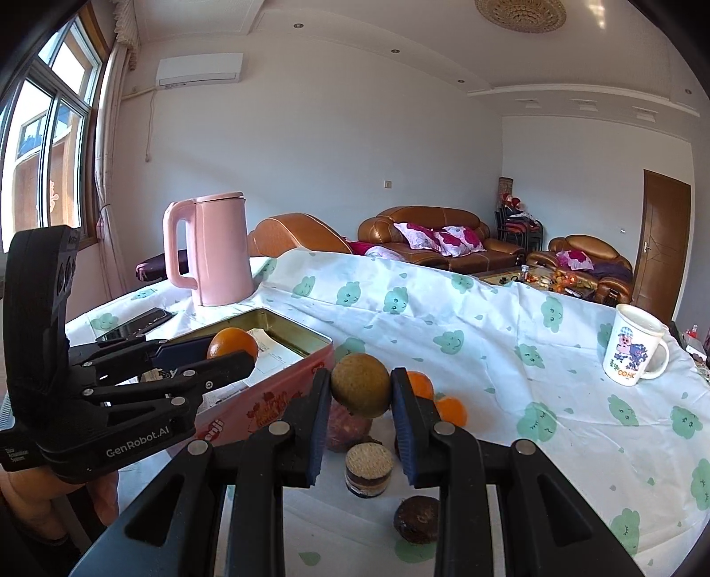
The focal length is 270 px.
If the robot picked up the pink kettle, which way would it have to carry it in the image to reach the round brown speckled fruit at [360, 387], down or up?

down

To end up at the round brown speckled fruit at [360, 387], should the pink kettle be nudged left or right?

right

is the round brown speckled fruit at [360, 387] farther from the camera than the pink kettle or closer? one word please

closer

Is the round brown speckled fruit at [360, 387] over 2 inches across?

no

